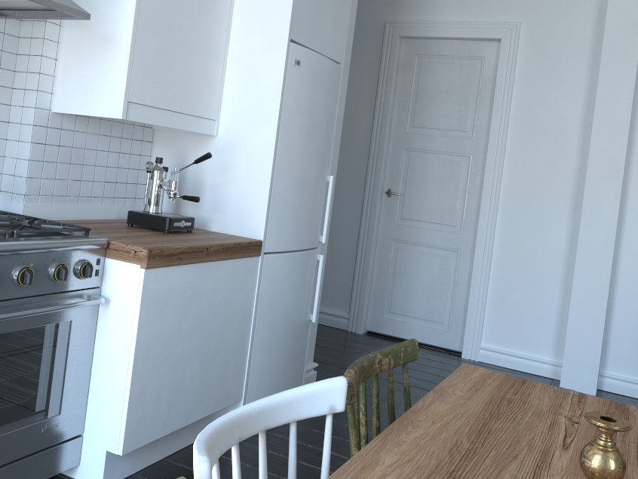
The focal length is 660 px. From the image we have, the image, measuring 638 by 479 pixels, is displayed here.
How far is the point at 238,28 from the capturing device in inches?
121

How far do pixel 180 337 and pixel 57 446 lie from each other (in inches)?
21.7

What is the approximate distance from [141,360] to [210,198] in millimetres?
977

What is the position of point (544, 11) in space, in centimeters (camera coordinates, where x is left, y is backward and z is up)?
(-162, -459, 162)

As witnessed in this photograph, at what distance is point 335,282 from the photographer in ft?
17.7

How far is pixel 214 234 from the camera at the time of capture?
304 cm

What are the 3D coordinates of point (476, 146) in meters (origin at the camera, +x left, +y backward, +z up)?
(-1.18, -4.90, 0.69)

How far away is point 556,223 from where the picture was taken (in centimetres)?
463

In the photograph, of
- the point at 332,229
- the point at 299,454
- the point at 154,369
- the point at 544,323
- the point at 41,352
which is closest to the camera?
the point at 41,352

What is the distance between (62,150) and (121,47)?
21.7 inches

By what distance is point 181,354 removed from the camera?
2652 millimetres

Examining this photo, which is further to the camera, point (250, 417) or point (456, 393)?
point (456, 393)

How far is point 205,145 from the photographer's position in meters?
3.19

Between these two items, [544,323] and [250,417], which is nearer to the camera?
[250,417]

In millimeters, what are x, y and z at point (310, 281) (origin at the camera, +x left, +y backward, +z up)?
(45, -3548, -220)

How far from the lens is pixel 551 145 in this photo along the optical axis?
15.1 feet

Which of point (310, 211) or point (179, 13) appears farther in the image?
point (310, 211)

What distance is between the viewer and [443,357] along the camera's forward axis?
4884 millimetres

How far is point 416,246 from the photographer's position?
16.9ft

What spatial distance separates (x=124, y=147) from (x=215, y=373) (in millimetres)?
1142

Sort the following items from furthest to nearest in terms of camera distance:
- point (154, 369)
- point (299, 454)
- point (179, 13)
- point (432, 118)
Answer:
point (432, 118), point (299, 454), point (179, 13), point (154, 369)

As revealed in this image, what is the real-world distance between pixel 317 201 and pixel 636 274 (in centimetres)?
237

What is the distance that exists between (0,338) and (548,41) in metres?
3.99
